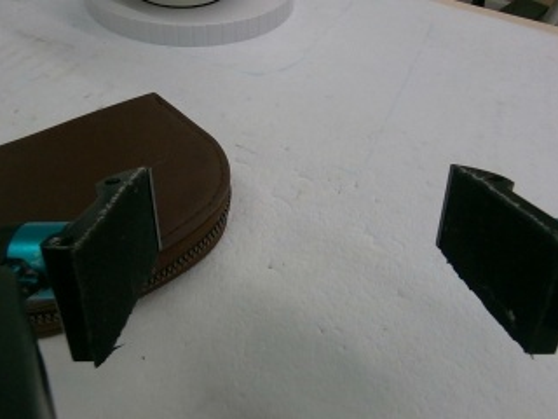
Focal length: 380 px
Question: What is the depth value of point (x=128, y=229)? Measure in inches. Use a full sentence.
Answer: The depth at point (x=128, y=229) is 3.5 inches.

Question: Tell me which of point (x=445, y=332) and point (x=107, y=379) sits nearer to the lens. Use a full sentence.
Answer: Of point (x=445, y=332) and point (x=107, y=379), nearest the camera position is point (x=107, y=379).

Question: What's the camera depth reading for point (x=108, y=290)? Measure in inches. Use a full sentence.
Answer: Relative to the camera, point (x=108, y=290) sits at a depth of 3.1 inches.

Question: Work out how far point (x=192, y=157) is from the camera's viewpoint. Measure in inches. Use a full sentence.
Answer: The depth at point (x=192, y=157) is 5.9 inches.

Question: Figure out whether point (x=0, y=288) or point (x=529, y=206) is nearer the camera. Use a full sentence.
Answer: In the depth comparison of point (x=529, y=206) and point (x=0, y=288), the closer one is point (x=0, y=288).

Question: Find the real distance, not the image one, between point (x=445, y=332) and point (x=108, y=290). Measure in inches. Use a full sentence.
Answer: The actual distance between point (x=445, y=332) and point (x=108, y=290) is close to 4.8 inches.

